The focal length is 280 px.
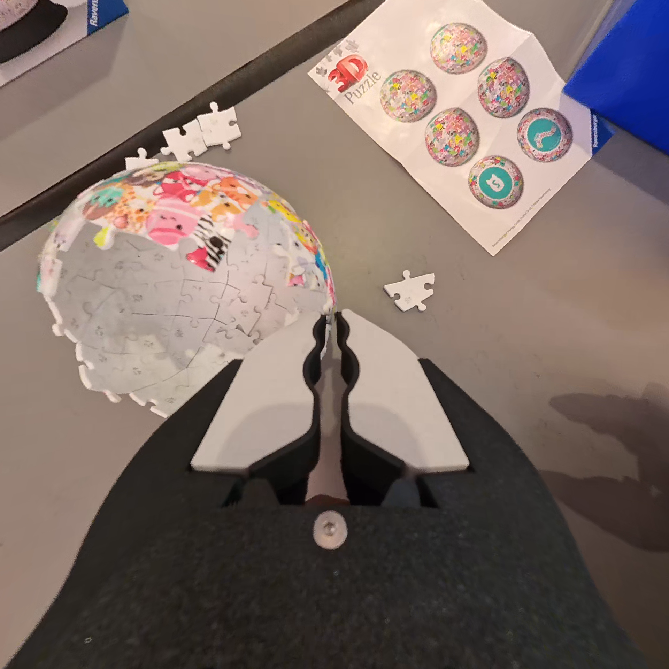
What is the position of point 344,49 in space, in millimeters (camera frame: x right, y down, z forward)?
(8, -232, 228)

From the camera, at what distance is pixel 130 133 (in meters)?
0.222

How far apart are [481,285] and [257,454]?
0.219 m

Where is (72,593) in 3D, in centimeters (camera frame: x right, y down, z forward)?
(-4.2, 4.2, 4.5)

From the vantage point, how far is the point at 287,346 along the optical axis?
0.331 feet

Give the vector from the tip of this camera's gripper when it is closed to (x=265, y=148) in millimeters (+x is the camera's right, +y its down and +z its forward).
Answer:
(-54, -139, 81)

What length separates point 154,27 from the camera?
8.87 inches

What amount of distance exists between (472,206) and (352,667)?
0.262 meters

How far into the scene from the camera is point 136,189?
0.095m

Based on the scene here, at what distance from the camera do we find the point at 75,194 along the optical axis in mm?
219

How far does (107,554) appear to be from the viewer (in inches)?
1.94

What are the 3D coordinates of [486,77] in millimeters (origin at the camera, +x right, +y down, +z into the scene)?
(123, -206, 226)

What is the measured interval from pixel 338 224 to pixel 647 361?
27.0 centimetres

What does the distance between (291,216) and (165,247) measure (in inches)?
2.15

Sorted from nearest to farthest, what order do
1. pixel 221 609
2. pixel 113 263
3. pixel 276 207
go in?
pixel 221 609 → pixel 113 263 → pixel 276 207

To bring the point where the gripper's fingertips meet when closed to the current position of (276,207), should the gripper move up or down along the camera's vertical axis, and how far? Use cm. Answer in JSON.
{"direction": "up", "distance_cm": 4.3}

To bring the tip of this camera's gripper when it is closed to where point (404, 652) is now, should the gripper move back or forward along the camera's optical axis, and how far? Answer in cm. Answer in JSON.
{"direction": "back", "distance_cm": 10.6}

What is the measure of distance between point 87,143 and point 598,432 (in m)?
0.462

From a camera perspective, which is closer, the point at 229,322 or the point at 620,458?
the point at 229,322

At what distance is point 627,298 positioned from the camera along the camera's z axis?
0.741 ft

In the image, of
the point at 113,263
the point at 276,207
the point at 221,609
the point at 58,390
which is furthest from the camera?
the point at 58,390

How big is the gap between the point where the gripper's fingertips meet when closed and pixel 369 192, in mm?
136

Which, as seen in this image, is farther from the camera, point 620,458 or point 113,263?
point 620,458

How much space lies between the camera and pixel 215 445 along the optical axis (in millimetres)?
67

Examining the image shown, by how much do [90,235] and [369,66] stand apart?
256 millimetres

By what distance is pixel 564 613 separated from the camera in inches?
1.59

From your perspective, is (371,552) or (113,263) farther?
(113,263)
